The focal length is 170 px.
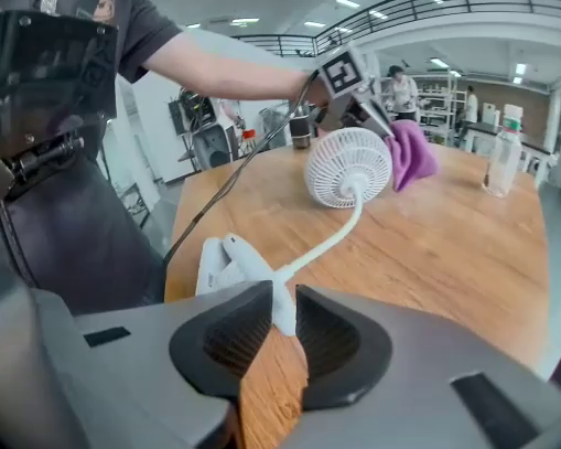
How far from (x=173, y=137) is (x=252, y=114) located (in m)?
1.826

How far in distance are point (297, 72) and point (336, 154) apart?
20.0 centimetres

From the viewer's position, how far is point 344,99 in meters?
0.217

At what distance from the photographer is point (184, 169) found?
3.457 meters

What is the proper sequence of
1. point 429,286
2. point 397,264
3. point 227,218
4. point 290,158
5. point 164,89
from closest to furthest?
point 429,286 < point 397,264 < point 227,218 < point 290,158 < point 164,89

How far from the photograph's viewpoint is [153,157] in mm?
3103

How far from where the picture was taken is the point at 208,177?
657 mm

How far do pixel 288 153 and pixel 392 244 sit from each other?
0.608m

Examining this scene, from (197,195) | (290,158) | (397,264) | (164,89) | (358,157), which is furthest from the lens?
(164,89)

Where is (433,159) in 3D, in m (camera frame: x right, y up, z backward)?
(0.277, 0.109, -0.219)

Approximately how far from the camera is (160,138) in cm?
290.4

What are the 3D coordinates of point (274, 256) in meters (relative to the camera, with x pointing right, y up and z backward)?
(-0.009, -0.049, -0.255)

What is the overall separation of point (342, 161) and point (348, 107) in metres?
0.107

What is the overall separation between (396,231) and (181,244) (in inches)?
15.80

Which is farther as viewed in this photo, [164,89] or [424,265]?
[164,89]

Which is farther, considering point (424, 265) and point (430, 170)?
point (430, 170)

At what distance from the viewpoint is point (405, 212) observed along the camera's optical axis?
0.862 feet

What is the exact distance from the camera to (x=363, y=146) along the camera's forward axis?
21.5cm

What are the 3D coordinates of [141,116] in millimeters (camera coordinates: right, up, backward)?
(-3033, 2210, -2516)

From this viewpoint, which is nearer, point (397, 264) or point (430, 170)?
point (397, 264)

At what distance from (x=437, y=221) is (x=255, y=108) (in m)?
3.882

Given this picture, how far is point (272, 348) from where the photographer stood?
6.14 inches

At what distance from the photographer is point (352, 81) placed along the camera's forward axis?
0.183 metres
